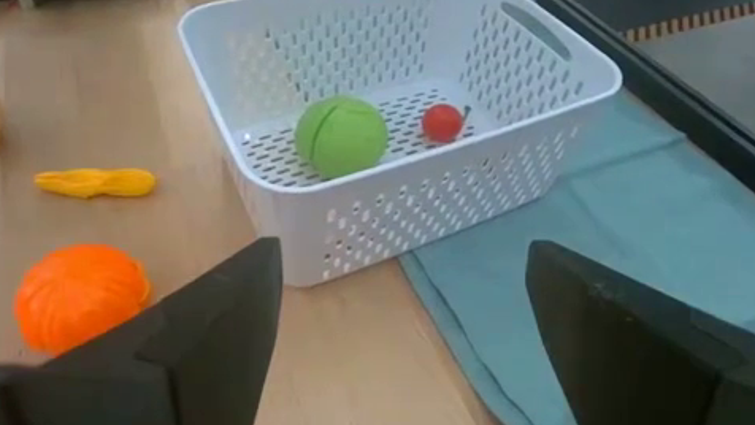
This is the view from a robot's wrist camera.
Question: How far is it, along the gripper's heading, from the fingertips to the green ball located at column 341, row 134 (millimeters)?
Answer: 181 mm ahead.

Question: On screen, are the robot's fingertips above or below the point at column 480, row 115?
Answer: In the image, the robot's fingertips are below the point at column 480, row 115.

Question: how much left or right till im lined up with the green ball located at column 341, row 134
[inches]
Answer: About 0.8 in to the left.

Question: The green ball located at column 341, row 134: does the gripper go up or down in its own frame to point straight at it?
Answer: Move the gripper down.

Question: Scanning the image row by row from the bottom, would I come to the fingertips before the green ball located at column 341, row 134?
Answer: Yes.

